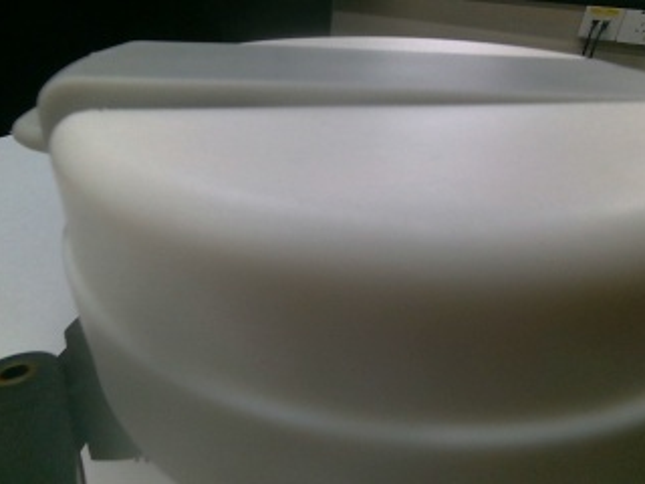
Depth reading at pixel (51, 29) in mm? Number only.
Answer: 744
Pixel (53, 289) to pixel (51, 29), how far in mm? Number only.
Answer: 731
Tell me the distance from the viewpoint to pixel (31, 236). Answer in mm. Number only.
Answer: 258
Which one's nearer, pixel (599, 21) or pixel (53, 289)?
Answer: pixel (53, 289)
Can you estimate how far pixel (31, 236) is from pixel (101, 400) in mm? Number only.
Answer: 232
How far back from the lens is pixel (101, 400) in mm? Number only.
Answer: 72
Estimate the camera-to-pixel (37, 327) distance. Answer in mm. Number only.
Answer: 200
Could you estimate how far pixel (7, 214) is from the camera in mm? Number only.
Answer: 277
